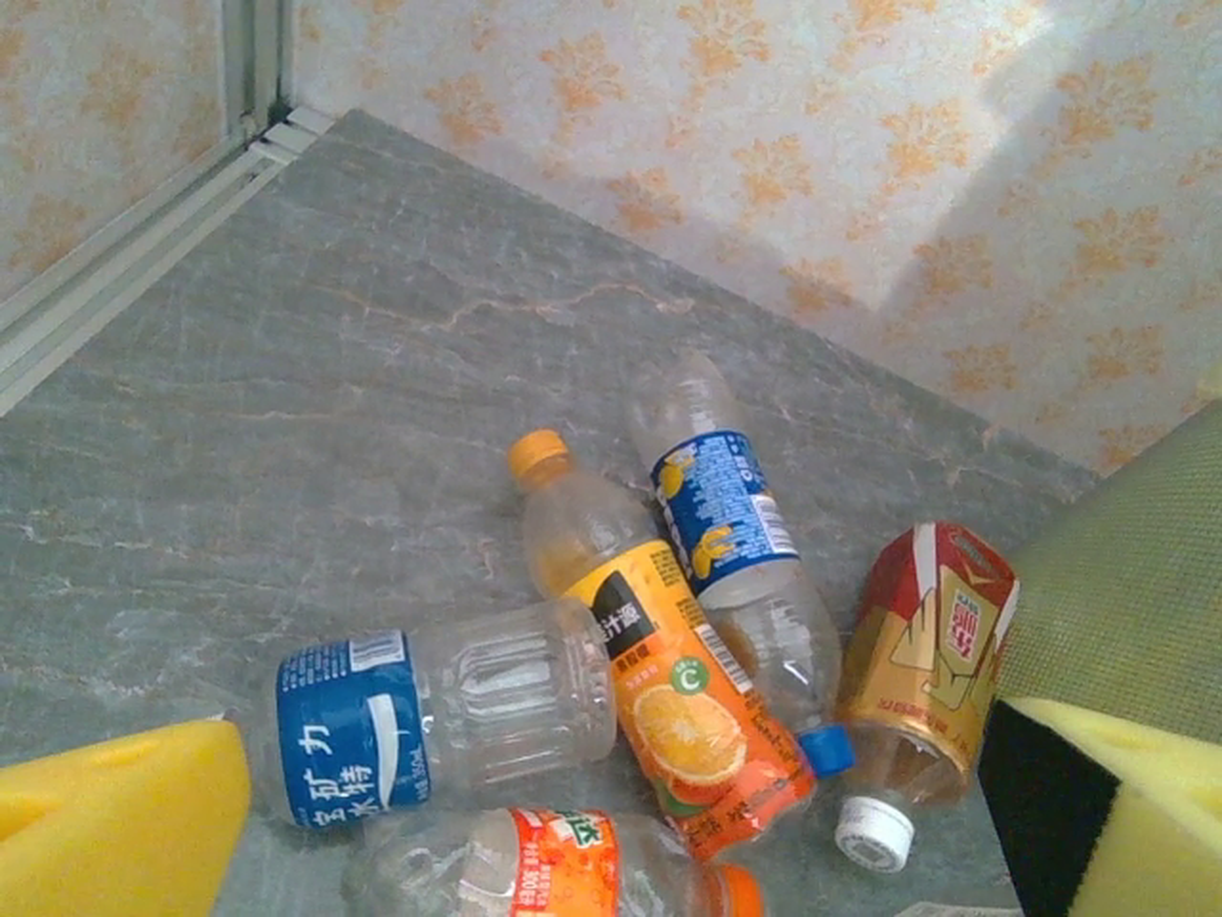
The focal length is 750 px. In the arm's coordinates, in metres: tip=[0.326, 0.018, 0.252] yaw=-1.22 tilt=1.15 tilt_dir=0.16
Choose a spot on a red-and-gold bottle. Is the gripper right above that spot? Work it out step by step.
Red-and-gold bottle: at (927, 650)
Spot straight below the gripper: below the image
Gap right in the image ~ 0.232 m
Gap up in the image ~ 0.119 m
Image right, in the arm's axes = (cos(yaw), sin(yaw)) = (cos(-1.22), sin(-1.22)) = (0.344, -0.939)
Image up, in the arm's axes = (-sin(yaw), cos(yaw)) = (0.939, 0.344)
Move = gap right * image right + gap up * image up = 0.232 * (0.344, -0.939) + 0.119 * (0.939, 0.344) = (0.192, -0.177) m
New position = tip + move = (0.326, 0.018) + (0.192, -0.177) = (0.518, -0.159) m
Distance to move = sqrt(0.192**2 + (-0.177)**2) = 0.261 m
Lined up (within 0.02 m)? 0.261 >= 0.02, so no
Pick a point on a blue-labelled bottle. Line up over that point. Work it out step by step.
Blue-labelled bottle: at (440, 717)
Spot straight below the gripper: below the image
Gap right in the image ~ 0.006 m
Gap up in the image ~ 0.061 m
Image right, in the arm's axes = (cos(yaw), sin(yaw)) = (cos(-1.22), sin(-1.22)) = (0.344, -0.939)
Image up, in the arm's axes = (-sin(yaw), cos(yaw)) = (0.939, 0.344)
Move = gap right * image right + gap up * image up = 0.006 * (0.344, -0.939) + 0.061 * (0.939, 0.344) = (0.059, 0.015) m
New position = tip + move = (0.326, 0.018) + (0.059, 0.015) = (0.385, 0.033) m
Distance to move = sqrt(0.059**2 + 0.015**2) = 0.061 m
Lined up already (within 0.02 m)? 0.061 >= 0.02, so no
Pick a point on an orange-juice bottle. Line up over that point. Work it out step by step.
Orange-juice bottle: at (659, 688)
Spot straight below the gripper: below the image
Gap right in the image ~ 0.096 m
Gap up in the image ~ 0.087 m
Image right, in the arm's axes = (cos(yaw), sin(yaw)) = (cos(-1.22), sin(-1.22)) = (0.344, -0.939)
Image up, in the arm's axes = (-sin(yaw), cos(yaw)) = (0.939, 0.344)
Move = gap right * image right + gap up * image up = 0.096 * (0.344, -0.939) + 0.087 * (0.939, 0.344) = (0.115, -0.060) m
New position = tip + move = (0.326, 0.018) + (0.115, -0.060) = (0.441, -0.042) m
Distance to move = sqrt(0.115**2 + (-0.060)**2) = 0.130 m
Lined up already (within 0.02 m)? 0.130 >= 0.02, so no
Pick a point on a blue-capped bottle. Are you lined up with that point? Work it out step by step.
Blue-capped bottle: at (734, 535)
Spot straight below the gripper: below the image
Gap right in the image ~ 0.137 m
Gap up in the image ~ 0.168 m
Image right, in the arm's axes = (cos(yaw), sin(yaw)) = (cos(-1.22), sin(-1.22)) = (0.344, -0.939)
Image up, in the arm's axes = (-sin(yaw), cos(yaw)) = (0.939, 0.344)
Move = gap right * image right + gap up * image up = 0.137 * (0.344, -0.939) + 0.168 * (0.939, 0.344) = (0.205, -0.071) m
New position = tip + move = (0.326, 0.018) + (0.205, -0.071) = (0.531, -0.053) m
Distance to move = sqrt(0.205**2 + (-0.071)**2) = 0.217 m
Lined up (within 0.02 m)? 0.217 >= 0.02, so no
